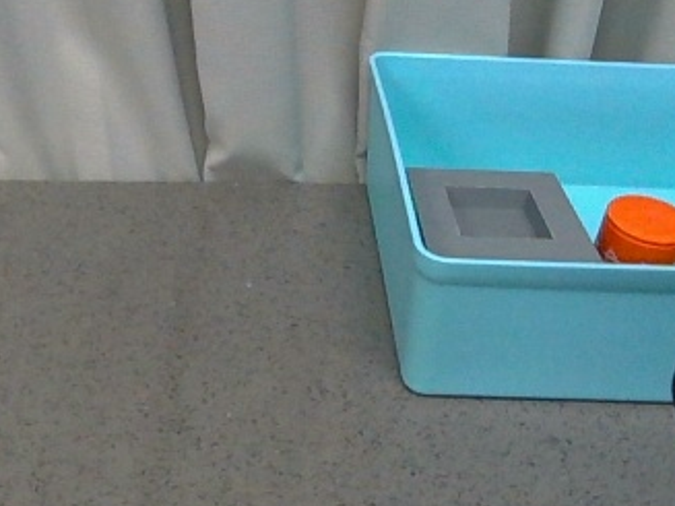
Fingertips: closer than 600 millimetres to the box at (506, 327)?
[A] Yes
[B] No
A
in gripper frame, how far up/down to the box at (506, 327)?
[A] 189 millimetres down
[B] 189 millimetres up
A
